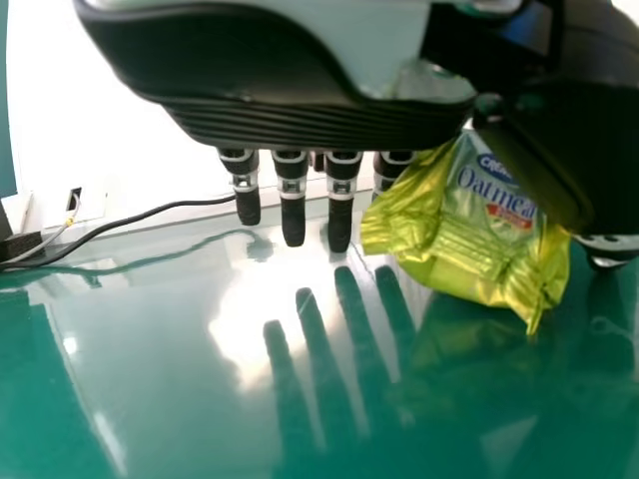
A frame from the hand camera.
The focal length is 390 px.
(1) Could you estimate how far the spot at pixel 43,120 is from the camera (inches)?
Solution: Maybe 16.9 inches.
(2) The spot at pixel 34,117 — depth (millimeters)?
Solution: The spot at pixel 34,117 sits about 427 millimeters away.
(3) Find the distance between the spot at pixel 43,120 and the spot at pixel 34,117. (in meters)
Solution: Approximately 0.017 meters.
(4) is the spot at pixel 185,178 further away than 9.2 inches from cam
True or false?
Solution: true
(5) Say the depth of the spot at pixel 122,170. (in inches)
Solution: It's roughly 17.4 inches from the lens.
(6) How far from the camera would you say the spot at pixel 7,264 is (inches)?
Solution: It's about 11.9 inches away.
